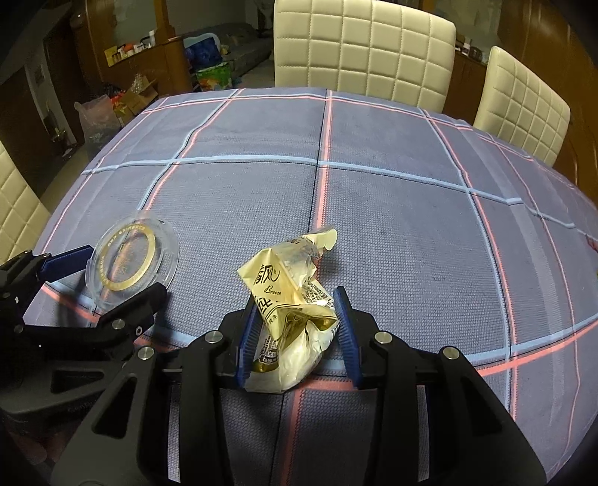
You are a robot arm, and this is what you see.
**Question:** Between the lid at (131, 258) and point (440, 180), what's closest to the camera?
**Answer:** The lid at (131, 258).

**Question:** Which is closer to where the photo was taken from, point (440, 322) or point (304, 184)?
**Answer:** Point (440, 322).

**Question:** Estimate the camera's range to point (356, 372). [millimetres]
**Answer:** 64 mm.

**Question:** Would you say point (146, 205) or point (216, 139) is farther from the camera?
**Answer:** Point (216, 139).

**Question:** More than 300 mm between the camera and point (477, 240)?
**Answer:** Nope.

